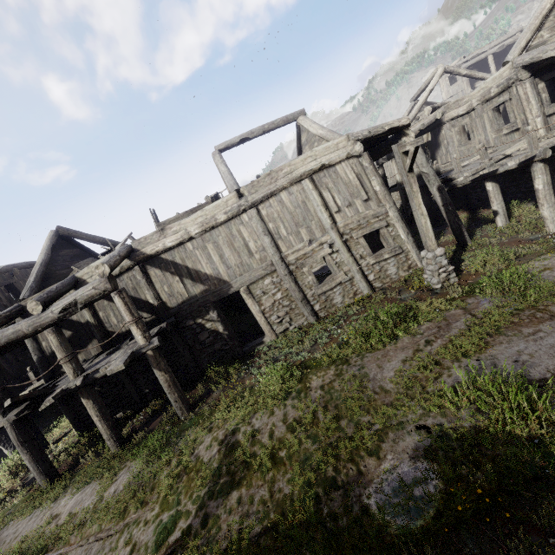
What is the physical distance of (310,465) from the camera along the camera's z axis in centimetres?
519

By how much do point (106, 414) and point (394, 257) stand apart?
11.5 m

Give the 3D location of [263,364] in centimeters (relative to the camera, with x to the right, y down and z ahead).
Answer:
(-50, 304, 970)

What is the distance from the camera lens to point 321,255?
424 inches

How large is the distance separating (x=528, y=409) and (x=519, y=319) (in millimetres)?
3085

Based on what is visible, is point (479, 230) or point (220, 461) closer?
point (220, 461)

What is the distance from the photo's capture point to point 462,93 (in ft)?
98.9

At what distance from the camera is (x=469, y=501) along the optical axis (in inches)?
148

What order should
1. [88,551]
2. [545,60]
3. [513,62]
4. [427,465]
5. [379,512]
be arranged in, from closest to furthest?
[379,512]
[427,465]
[88,551]
[545,60]
[513,62]

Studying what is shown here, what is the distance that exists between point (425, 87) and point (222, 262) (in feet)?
74.8

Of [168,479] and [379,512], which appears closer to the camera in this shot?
[379,512]

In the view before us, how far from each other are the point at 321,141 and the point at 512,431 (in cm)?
1227

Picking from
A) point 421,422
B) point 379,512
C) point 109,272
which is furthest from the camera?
point 109,272

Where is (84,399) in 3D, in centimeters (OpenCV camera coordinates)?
(-588, 371, 846)

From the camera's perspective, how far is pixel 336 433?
5594 millimetres

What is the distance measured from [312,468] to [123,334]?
28.2 ft

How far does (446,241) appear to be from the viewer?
41.9 feet

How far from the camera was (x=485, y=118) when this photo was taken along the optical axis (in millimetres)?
12930

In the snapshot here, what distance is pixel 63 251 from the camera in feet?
47.1

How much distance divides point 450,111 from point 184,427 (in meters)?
19.0

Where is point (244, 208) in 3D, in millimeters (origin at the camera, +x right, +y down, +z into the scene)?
(-1219, -2585, 10406)

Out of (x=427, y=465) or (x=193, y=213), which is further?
(x=193, y=213)

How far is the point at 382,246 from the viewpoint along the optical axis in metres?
12.7
